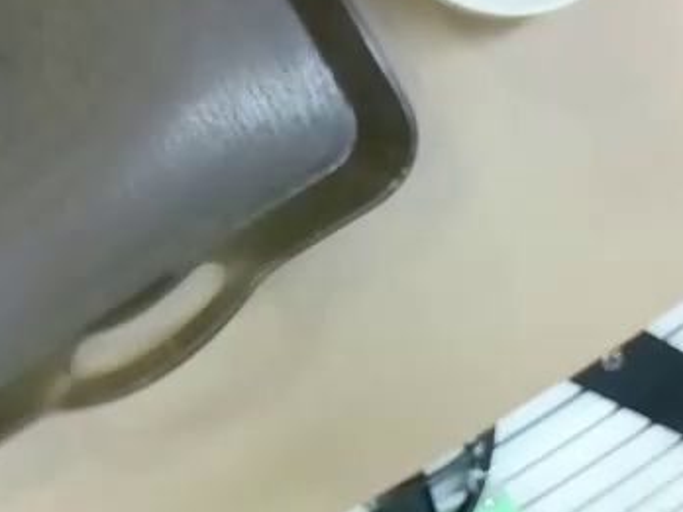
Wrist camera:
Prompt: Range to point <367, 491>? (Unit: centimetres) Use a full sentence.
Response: The z-distance from the camera to point <367, 491> is 33.8 cm.

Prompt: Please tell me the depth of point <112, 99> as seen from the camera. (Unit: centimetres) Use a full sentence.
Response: The range from the camera to point <112, 99> is 28.5 cm.

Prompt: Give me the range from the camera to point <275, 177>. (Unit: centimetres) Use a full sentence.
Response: The estimated depth of point <275, 177> from the camera is 30.3 cm.

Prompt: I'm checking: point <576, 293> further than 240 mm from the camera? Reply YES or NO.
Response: YES

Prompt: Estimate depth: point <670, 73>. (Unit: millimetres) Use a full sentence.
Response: The camera sees point <670, 73> at a depth of 308 mm.

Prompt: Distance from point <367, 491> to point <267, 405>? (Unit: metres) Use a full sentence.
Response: The distance from point <267, 405> to point <367, 491> is 0.068 m.

